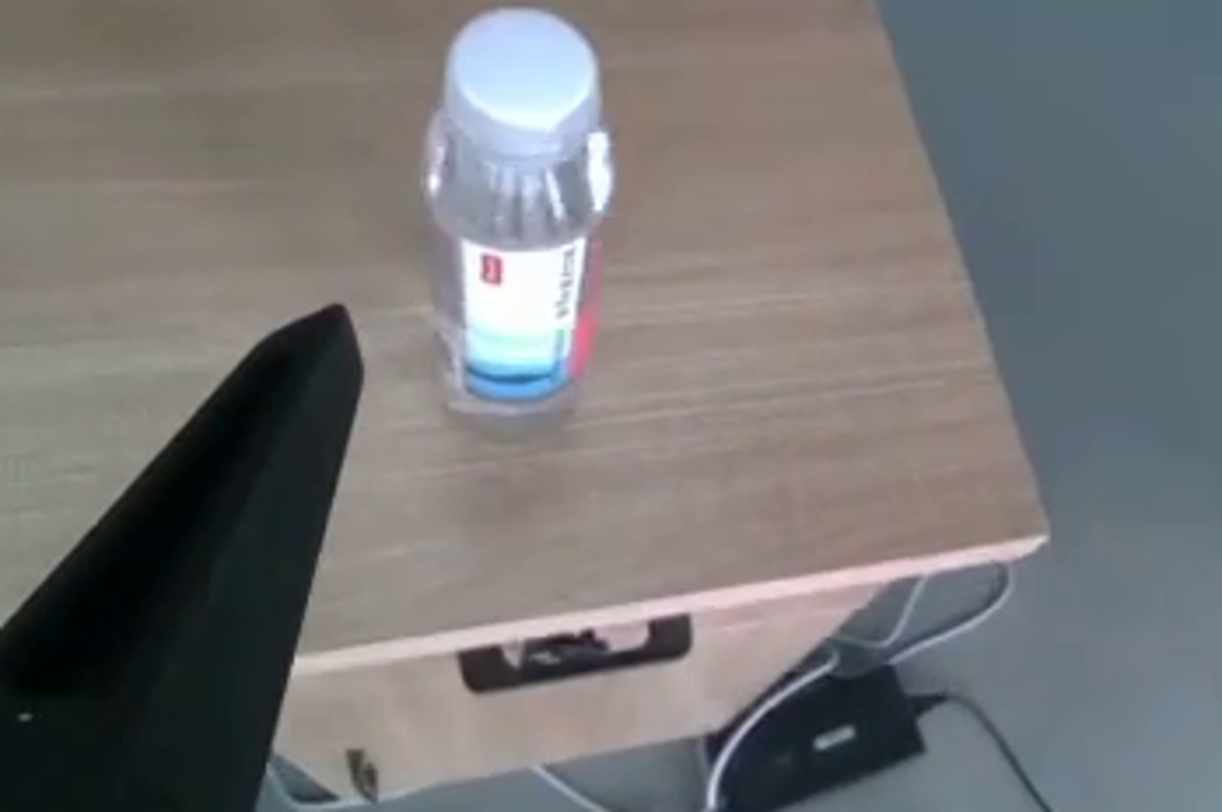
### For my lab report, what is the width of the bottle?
2.0 in.

